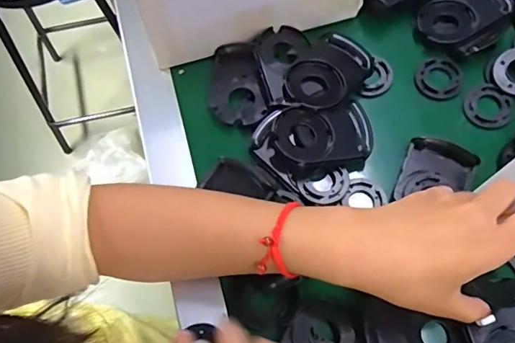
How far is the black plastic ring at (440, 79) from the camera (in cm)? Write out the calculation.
Edge pixels: (413, 79), (461, 79)
True size ≈ 4.5 cm
Size in the image = 461 − 413 = 48 px
Focal length ≈ 440 px
Distance from the camera = focal length × true size / size in the image = 440 × 4.5 / 48 = 41.2 cm
